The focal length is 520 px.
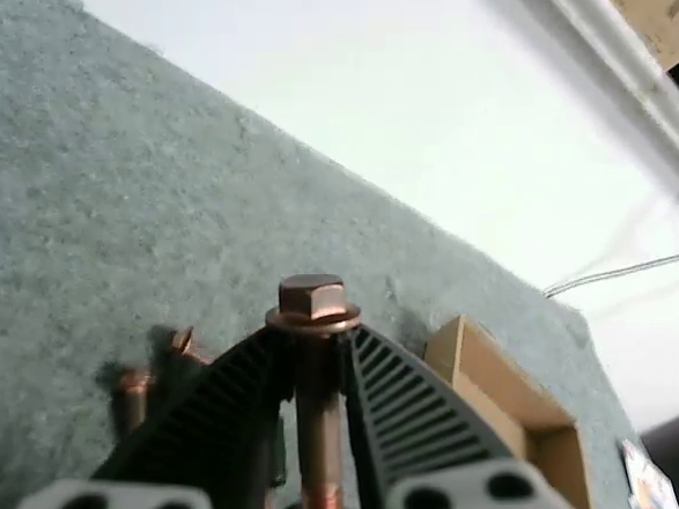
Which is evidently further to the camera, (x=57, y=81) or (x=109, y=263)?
(x=57, y=81)

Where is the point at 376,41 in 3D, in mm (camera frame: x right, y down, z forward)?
(33, -191, 470)

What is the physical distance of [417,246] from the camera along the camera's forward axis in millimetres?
574

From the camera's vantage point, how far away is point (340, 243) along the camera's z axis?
46.8cm

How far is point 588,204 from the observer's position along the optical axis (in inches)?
26.06

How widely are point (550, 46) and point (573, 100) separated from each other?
0.241 feet

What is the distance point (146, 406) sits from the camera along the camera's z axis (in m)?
0.243

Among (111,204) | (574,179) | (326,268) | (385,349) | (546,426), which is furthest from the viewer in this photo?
(574,179)

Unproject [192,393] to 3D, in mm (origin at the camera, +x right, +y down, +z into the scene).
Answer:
(-29, 28, 103)

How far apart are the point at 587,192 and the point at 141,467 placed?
2.177 feet

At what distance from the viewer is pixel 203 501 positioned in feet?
0.238

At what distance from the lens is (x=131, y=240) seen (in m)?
0.307

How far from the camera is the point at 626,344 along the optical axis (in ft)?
3.004

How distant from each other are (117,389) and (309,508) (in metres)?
0.151

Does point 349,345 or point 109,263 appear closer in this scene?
point 349,345

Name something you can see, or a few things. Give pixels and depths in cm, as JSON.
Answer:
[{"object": "copper bolt", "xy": [312, 304], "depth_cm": 12.1}]

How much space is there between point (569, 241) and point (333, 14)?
17.67 inches

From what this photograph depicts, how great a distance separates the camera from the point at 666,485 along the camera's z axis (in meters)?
0.648
